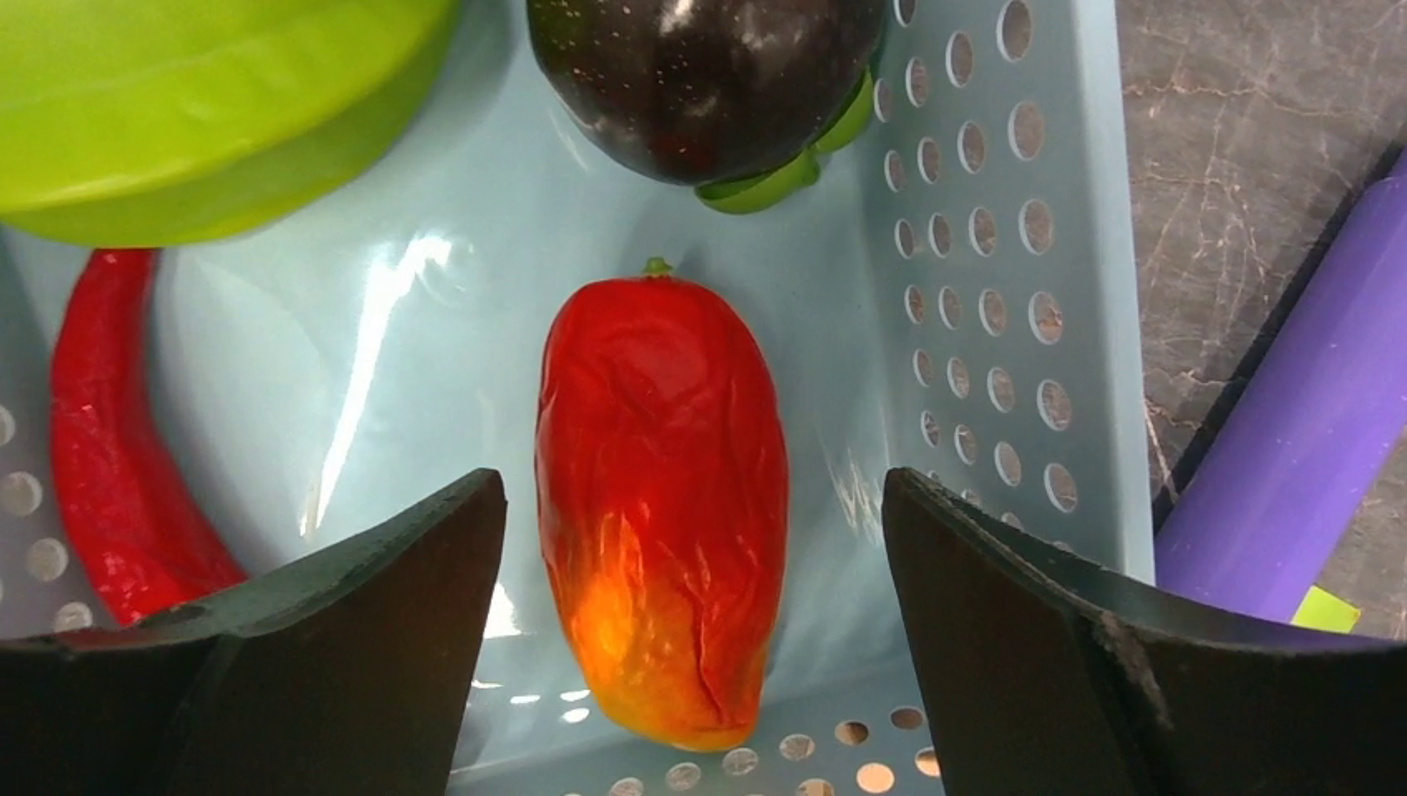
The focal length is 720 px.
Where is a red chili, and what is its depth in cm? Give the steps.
Pixel: (661, 446)
Edges: (538, 505), (787, 505)
Size in the image = 787 − 538 = 249 px
Actual size ≈ 5.1 cm
Distance = focal length × actual size / size in the image = 720 × 5.1 / 249 = 14.7 cm
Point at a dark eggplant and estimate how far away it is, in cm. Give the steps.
Pixel: (705, 83)
Edges: (558, 92), (853, 92)
Size in the image = 853 − 558 = 295 px
Actual size ≈ 5.3 cm
Distance = focal length × actual size / size in the image = 720 × 5.3 / 295 = 12.9 cm
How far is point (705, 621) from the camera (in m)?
0.143
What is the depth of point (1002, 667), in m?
0.089
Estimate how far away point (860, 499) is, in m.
0.192
